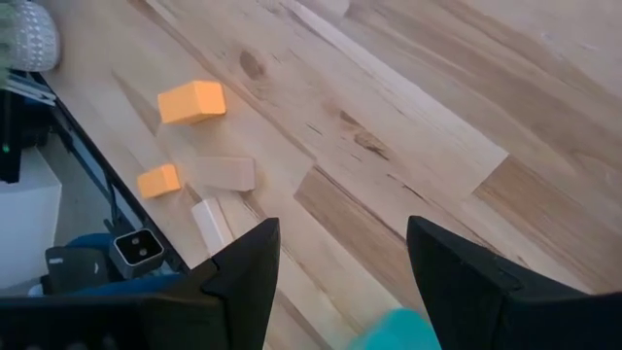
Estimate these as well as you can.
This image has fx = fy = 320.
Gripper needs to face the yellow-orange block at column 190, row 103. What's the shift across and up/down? left 125mm, up 17mm
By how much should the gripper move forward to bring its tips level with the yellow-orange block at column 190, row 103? around 195mm
